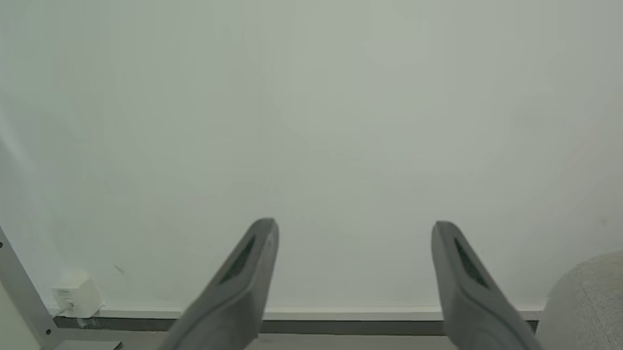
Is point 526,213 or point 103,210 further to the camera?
point 103,210

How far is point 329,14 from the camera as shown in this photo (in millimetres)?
618

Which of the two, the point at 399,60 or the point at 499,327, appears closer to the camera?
the point at 499,327

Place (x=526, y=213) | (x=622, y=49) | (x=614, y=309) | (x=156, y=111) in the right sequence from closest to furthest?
1. (x=614, y=309)
2. (x=622, y=49)
3. (x=526, y=213)
4. (x=156, y=111)

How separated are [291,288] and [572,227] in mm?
557

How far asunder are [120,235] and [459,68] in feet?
2.580

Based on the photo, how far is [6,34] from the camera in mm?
812

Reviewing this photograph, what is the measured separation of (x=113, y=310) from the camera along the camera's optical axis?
1.016m

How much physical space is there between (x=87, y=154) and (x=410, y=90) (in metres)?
0.663

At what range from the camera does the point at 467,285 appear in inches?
3.13

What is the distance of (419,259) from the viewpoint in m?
0.720

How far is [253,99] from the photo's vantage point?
70.7 centimetres

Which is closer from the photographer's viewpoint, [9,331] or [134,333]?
[9,331]

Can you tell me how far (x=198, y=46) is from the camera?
704 mm

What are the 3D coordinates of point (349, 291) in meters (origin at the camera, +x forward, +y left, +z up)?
(0.797, -0.078, -0.240)

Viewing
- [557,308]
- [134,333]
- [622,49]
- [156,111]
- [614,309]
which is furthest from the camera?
[134,333]

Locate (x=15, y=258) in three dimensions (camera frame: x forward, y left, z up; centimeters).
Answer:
(85.2, 60.2, -17.1)

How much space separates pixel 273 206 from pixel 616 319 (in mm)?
580

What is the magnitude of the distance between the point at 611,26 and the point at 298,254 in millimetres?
642

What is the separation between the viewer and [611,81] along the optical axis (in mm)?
523

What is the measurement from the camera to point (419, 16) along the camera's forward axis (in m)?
0.579

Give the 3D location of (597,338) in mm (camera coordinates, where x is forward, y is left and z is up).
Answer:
(316, -260, -148)

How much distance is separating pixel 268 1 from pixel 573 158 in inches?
21.09
